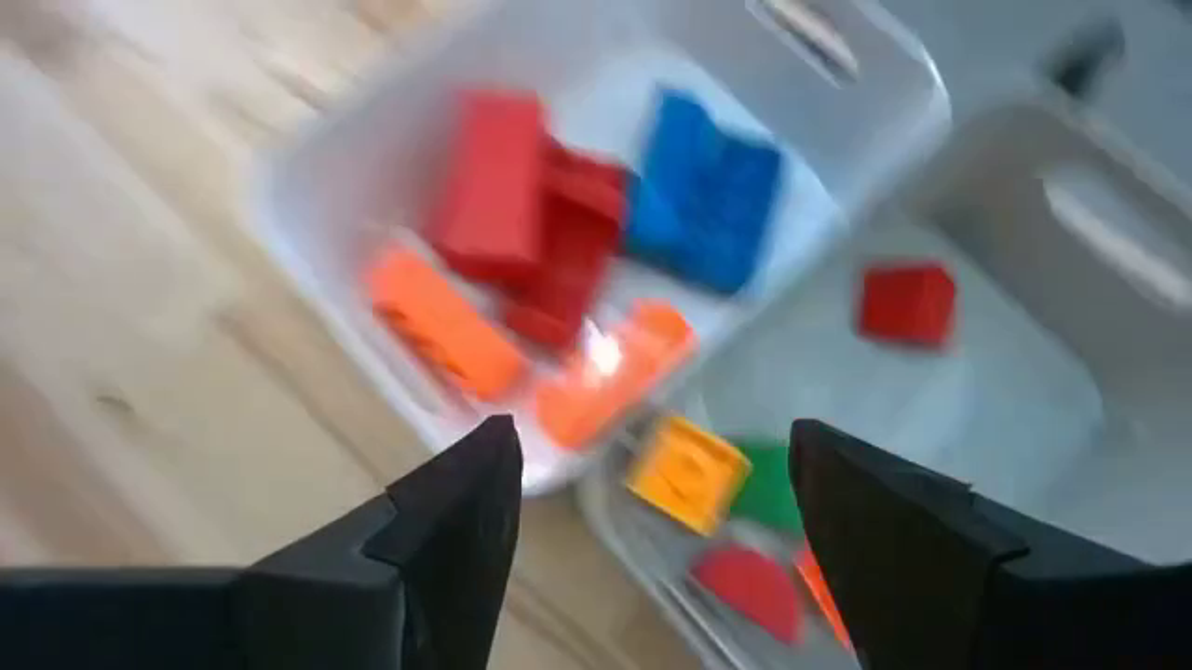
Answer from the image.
Query: I need the width of the small yellow block seen at (690,473).
A. 21 mm
B. 35 mm
Result: B.
Query: I'd like to know the width of the blue block seen at (704,188).
A. 29 mm
B. 54 mm
Result: B.
Query: In this picture, how far from the camera is the small red square plastic block seen at (907,300)?
A. 500 mm
B. 245 mm
Result: B.
